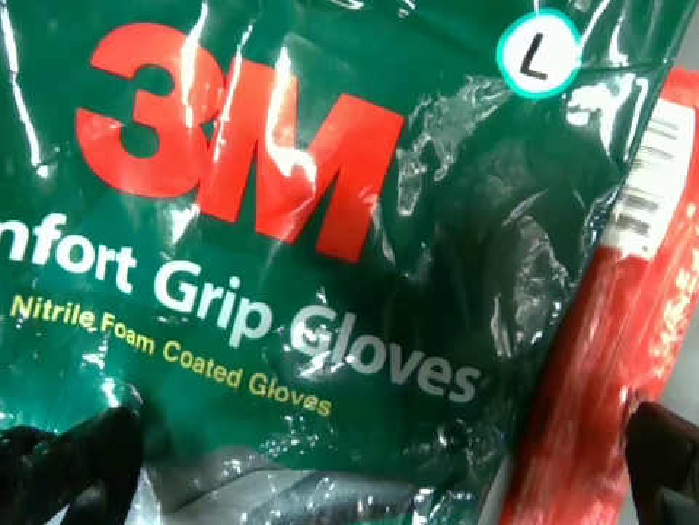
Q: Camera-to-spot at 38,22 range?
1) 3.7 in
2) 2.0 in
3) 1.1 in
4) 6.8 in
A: 1) 3.7 in
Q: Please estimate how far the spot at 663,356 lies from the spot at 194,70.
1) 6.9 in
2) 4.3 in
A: 2) 4.3 in
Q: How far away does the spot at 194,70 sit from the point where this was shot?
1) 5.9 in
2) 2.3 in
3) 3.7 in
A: 3) 3.7 in
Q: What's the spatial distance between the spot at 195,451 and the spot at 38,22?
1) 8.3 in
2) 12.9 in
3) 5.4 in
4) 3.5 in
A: 4) 3.5 in
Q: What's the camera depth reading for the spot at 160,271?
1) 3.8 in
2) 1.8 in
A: 1) 3.8 in
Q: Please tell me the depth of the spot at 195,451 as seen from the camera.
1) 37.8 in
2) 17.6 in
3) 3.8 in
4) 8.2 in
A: 3) 3.8 in
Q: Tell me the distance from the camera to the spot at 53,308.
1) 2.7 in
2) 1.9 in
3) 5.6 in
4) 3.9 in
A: 4) 3.9 in
